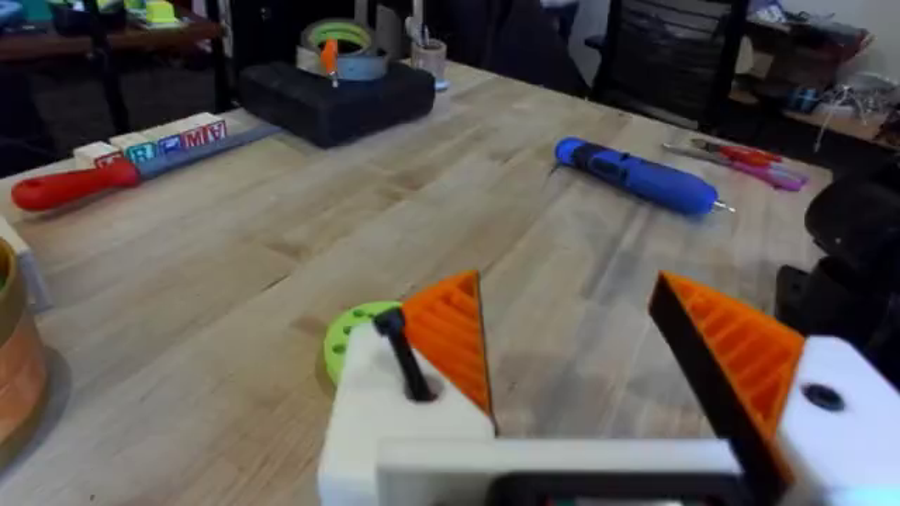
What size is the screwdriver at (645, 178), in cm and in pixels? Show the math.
Real size: about 23.1 cm
Edge pixels: (556, 145), (726, 208)
Size in pixels = sqrt((726 - 556)^2 + (208 - 145)^2) = 181 px
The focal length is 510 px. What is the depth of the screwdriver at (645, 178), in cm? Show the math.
Distance from the camera = focal length * real size / size in pixels = 510 * 23.1 / 181 = 65.1 cm
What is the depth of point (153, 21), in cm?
138.6
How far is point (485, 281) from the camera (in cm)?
46.6
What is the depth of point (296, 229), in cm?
49.7
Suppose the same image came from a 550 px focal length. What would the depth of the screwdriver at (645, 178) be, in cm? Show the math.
Distance from the camera = focal length * real size / size in pixels = 550 * 23.1 / 181 = 70.2 cm
